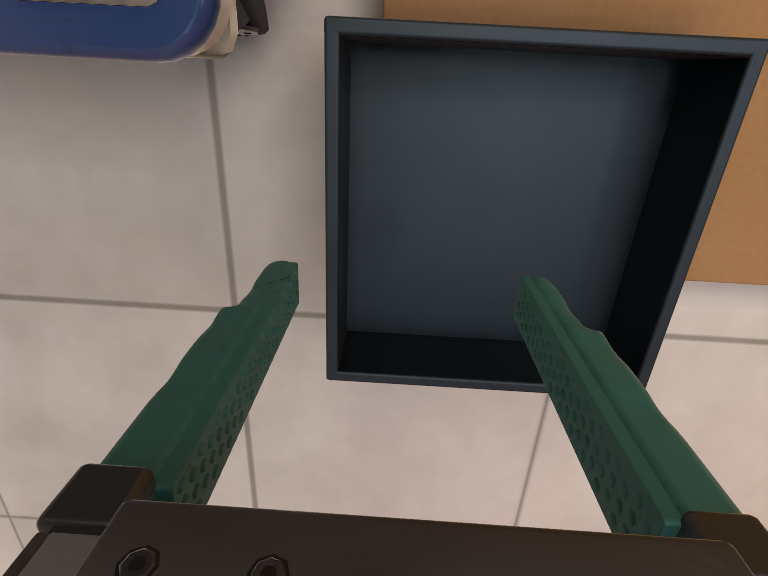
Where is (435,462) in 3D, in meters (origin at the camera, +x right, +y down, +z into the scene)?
(0.055, 0.186, 0.483)

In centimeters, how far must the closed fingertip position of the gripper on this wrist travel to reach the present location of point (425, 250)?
15.4

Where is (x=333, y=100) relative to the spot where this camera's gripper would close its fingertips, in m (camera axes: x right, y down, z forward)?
(-0.034, -0.095, 0.059)

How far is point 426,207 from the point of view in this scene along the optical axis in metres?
0.30

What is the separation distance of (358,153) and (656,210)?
0.19 meters

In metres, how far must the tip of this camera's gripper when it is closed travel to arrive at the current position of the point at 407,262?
0.15

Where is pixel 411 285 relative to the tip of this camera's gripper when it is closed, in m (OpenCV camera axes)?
(0.011, -0.002, 0.162)

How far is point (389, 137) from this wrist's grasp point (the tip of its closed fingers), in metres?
0.15

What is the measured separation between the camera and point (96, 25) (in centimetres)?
17.8

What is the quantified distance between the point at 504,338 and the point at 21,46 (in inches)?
12.58

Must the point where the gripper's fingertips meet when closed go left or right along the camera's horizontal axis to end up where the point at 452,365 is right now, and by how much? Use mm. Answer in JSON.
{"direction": "right", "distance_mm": 38}

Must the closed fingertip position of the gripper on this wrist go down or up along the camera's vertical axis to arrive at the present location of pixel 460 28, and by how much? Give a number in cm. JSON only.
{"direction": "up", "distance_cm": 12.2}

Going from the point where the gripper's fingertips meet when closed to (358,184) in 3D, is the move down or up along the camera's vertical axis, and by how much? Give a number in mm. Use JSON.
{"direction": "up", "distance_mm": 69}

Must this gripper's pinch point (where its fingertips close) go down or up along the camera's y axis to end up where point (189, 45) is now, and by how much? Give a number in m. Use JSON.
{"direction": "up", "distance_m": 0.099}

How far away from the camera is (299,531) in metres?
0.06

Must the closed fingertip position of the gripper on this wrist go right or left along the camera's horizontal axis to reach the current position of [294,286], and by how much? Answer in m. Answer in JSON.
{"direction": "left", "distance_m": 0.040}

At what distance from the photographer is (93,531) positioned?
6.5cm

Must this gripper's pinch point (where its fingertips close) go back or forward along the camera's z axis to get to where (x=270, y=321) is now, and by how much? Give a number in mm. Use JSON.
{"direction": "back", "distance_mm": 38}

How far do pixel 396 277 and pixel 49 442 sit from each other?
441 mm

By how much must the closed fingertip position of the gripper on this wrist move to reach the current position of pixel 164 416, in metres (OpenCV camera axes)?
(-0.051, 0.024, -0.080)
